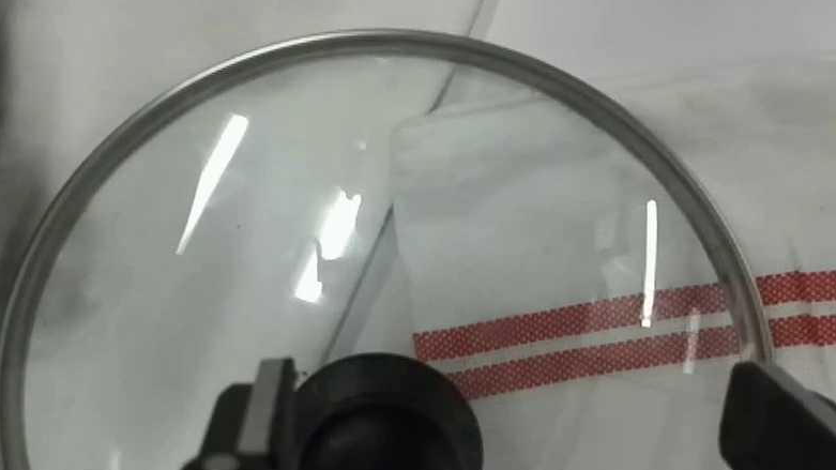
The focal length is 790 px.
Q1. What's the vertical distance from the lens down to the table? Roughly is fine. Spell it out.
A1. twenty-five centimetres

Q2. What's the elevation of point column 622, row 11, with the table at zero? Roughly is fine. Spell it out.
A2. zero centimetres

